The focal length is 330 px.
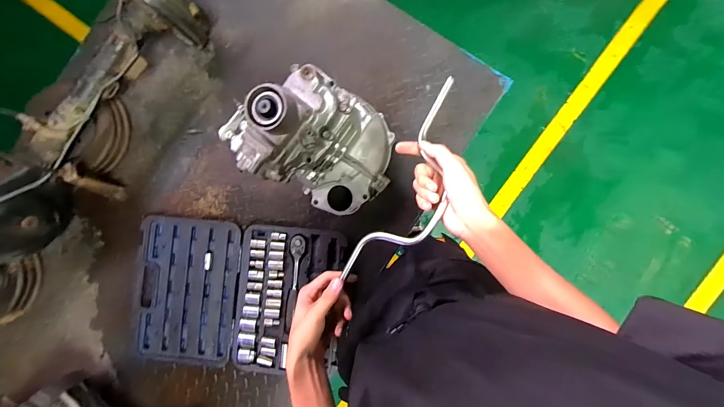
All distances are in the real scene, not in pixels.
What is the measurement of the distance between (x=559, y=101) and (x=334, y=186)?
4.255 ft

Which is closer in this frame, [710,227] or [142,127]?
[142,127]

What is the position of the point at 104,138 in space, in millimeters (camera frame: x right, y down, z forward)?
(-648, -164, 836)

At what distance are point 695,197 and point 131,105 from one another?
7.148 ft

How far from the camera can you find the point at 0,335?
2.795 feet

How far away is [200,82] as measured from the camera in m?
0.906

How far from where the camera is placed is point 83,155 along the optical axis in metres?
0.797

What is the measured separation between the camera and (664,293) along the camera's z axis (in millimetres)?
1489

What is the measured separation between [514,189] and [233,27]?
129.3 cm

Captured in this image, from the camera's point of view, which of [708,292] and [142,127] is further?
[708,292]

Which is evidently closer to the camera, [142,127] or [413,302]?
[413,302]

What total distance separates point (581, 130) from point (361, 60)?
3.858 ft

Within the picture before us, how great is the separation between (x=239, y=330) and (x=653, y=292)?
1.759 metres

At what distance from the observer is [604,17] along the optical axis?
1561 mm

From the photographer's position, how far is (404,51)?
2.978 ft

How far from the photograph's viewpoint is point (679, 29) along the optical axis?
1.516 metres

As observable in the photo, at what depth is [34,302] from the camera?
35.24 inches

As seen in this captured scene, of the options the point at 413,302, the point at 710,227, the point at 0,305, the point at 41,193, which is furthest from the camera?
the point at 710,227

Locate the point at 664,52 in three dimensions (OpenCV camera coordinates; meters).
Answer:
(1.388, -0.694, 1.521)

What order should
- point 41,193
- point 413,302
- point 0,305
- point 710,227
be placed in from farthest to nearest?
1. point 710,227
2. point 0,305
3. point 41,193
4. point 413,302

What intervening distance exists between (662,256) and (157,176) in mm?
2028

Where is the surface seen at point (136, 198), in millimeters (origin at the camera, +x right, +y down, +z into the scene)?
(-604, -13, 888)

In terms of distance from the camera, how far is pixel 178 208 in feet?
2.906
